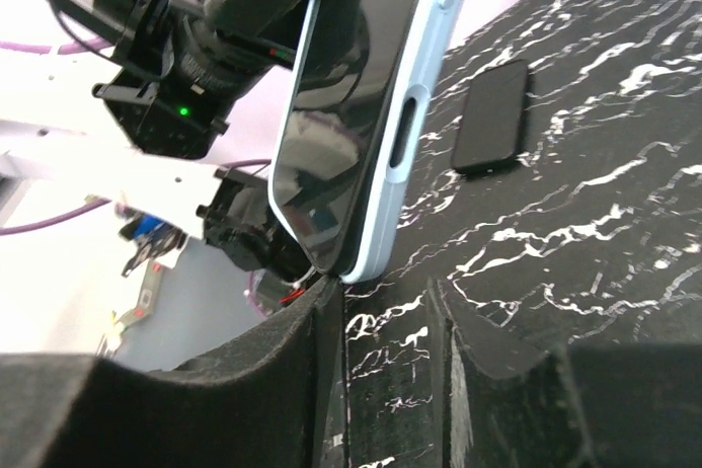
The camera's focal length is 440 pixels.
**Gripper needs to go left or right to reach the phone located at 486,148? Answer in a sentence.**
In the photo, the phone located at 486,148 is found to the right of the gripper.

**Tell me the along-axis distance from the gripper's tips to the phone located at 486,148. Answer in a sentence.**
The remaining forward travel before the fingers are even with the phone located at 486,148 is 27.3 centimeters.

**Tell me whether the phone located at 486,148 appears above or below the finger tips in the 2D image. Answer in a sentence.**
The phone located at 486,148 appears above the finger tips in the 2D image.

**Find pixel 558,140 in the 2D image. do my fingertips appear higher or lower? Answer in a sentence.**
The fingertips are lower in the 2D image.

